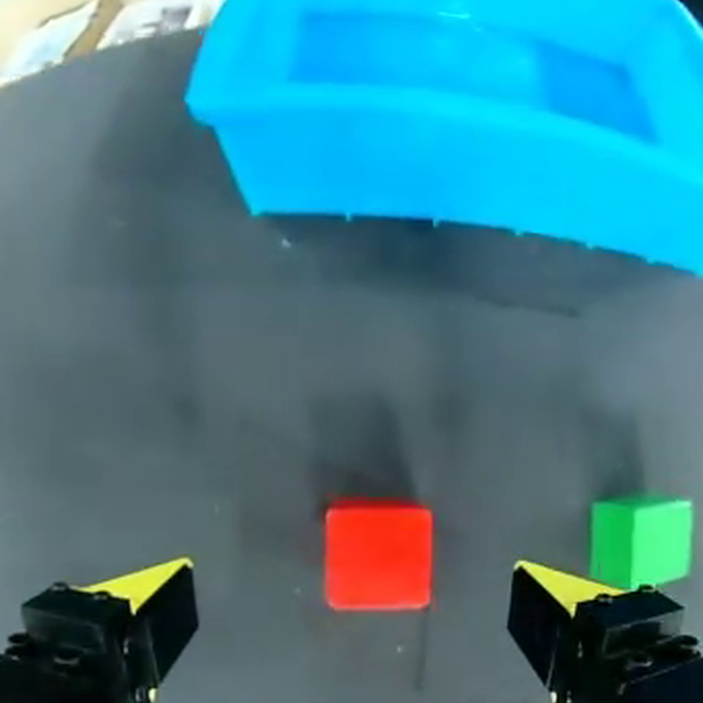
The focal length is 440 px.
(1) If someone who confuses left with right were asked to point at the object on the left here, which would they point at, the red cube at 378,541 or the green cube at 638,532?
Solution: the green cube
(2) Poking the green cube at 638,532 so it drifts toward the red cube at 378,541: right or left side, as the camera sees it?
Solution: right
